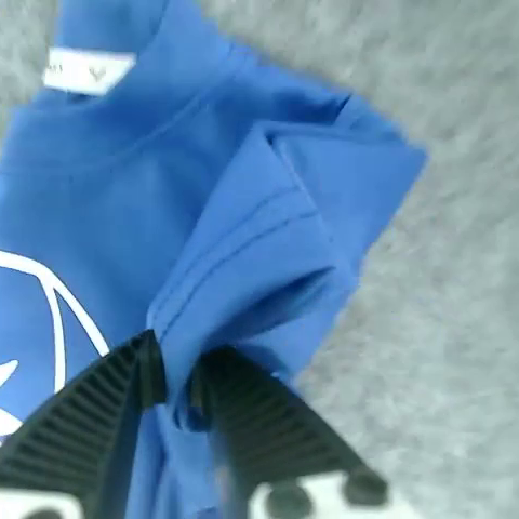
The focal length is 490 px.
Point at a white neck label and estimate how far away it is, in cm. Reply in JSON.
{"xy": [89, 71], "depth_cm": 14.6}
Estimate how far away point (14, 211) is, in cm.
16.0
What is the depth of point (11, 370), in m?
0.17
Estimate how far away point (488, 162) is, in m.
0.16
